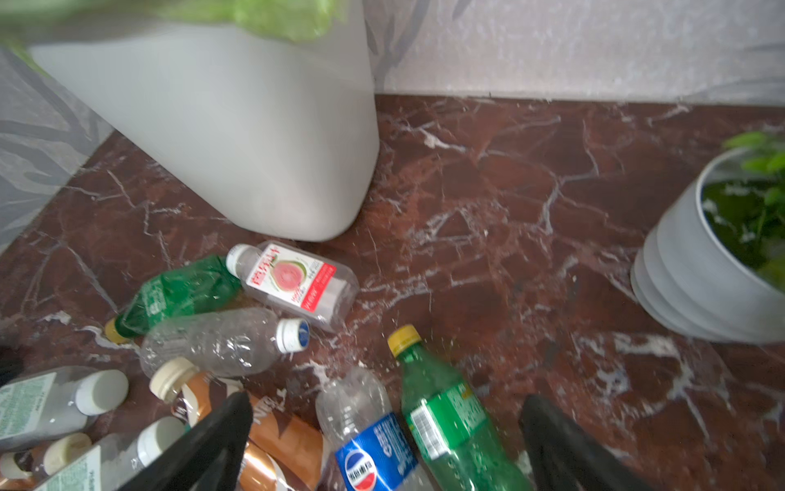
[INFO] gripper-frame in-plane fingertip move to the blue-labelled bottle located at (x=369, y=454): left: 0.8 centimetres, down: 13.7 centimetres
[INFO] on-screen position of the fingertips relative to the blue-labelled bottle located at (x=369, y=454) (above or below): above
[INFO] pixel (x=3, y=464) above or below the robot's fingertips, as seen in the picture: below
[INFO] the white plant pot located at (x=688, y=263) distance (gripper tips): 25.3 centimetres
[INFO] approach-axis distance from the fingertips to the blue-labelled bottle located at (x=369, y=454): 5.9 centimetres
